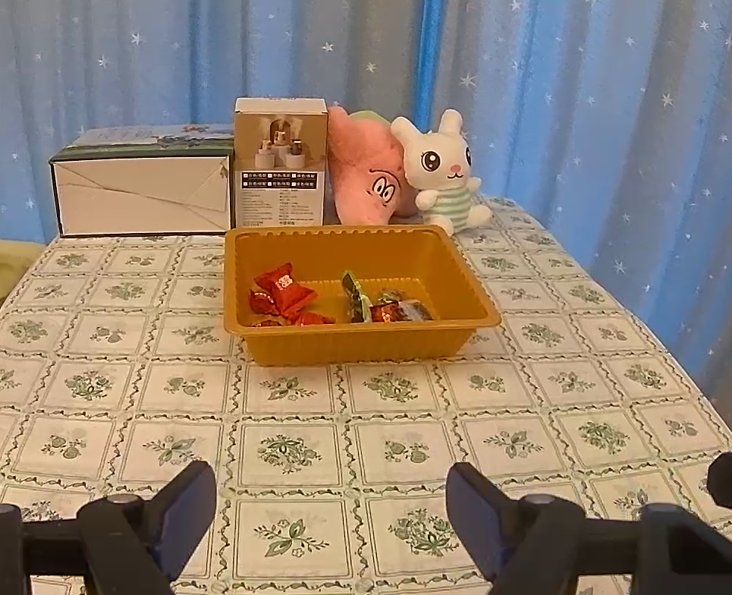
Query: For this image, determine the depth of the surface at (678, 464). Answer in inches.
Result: 18.6 inches
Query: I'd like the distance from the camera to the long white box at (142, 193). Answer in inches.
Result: 30.0 inches
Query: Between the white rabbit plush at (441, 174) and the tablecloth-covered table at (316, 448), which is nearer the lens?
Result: The tablecloth-covered table
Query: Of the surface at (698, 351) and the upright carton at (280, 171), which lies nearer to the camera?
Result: The upright carton at (280, 171)
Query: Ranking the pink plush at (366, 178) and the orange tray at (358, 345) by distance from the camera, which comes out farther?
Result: The pink plush
